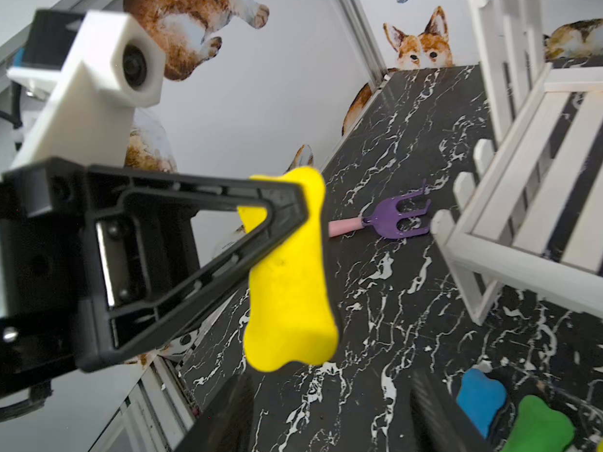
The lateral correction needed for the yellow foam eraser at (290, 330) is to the left.
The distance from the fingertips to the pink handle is 41.7 centimetres.
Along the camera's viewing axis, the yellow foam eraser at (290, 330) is 13.4 centimetres out.
